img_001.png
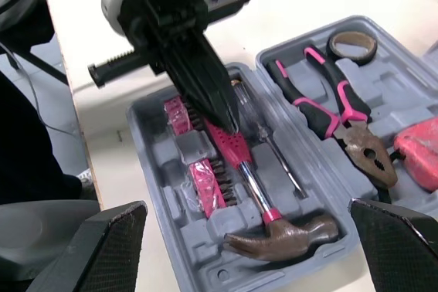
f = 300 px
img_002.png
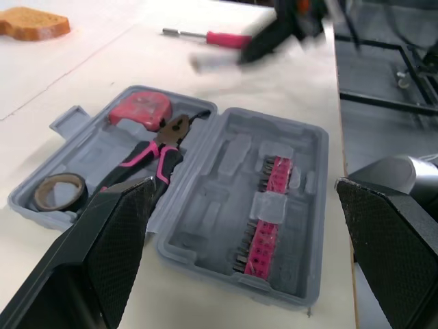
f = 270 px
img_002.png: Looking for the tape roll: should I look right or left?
left
